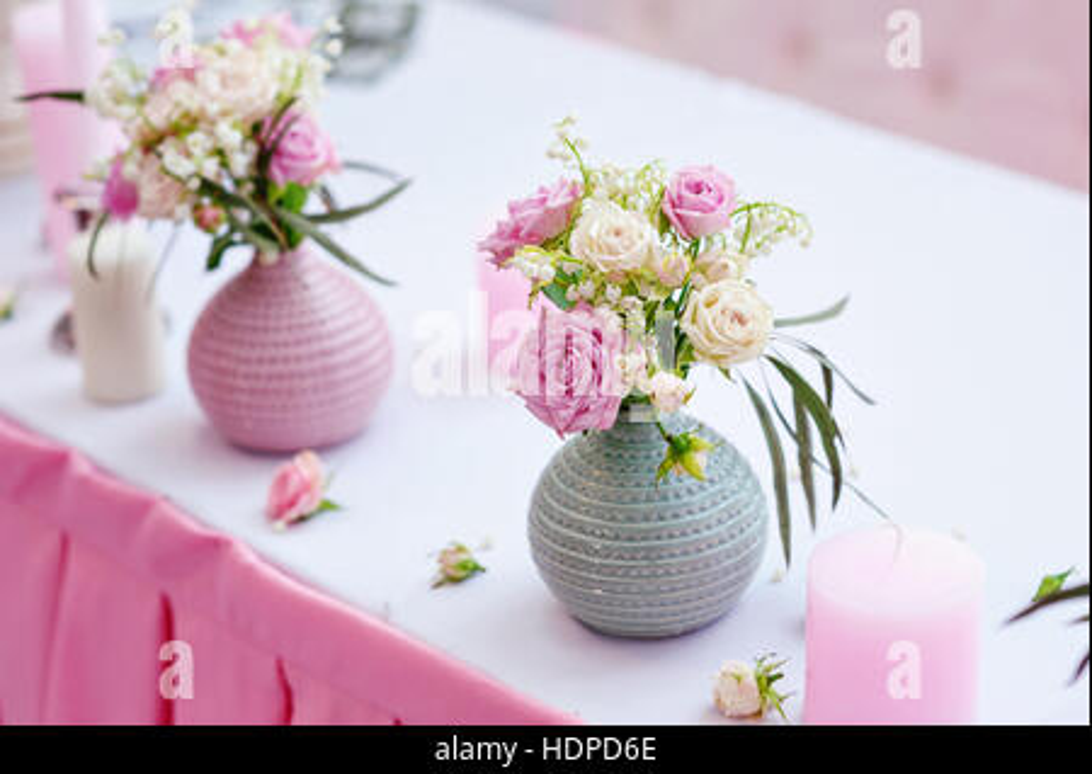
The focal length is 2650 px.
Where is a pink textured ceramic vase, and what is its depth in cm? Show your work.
Position in the image: (289, 355)
Edges: (202, 403), (377, 309)
Span in pixels = sqrt((377 - 202)^2 + (403 - 309)^2) = 199 px
Actual span ≈ 11.2 cm
Depth = focal length * actual span / span in pixels = 2650 * 11.2 / 199 = 149.1 cm
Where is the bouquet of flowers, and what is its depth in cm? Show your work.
Position in the image: (661, 309)
Edges: (530, 197), (845, 484)
Span in pixels = sqrt((845 - 530)^2 + (484 - 197)^2) = 426 px
Actual span ≈ 19.9 cm
Depth = focal length * actual span / span in pixels = 2650 * 19.9 / 426 = 123.8 cm
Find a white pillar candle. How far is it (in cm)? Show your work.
Position in the image: (117, 314)
Edges: (110, 224), (122, 401)
Span in pixels = sqrt((122 - 110)^2 + (401 - 224)^2) = 177 px
Actual span ≈ 10.6 cm
Depth = focal length * actual span / span in pixels = 2650 * 10.6 / 177 = 158.7 cm
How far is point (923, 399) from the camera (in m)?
1.570
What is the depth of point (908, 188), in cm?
187.5
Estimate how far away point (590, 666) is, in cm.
132.6
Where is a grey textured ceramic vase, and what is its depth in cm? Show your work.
Position in the image: (646, 532)
Edges: (532, 518), (763, 547)
Span in pixels = sqrt((763 - 532)^2 + (547 - 518)^2) = 233 px
Actual span ≈ 11.4 cm
Depth = focal length * actual span / span in pixels = 2650 * 11.4 / 233 = 129.7 cm
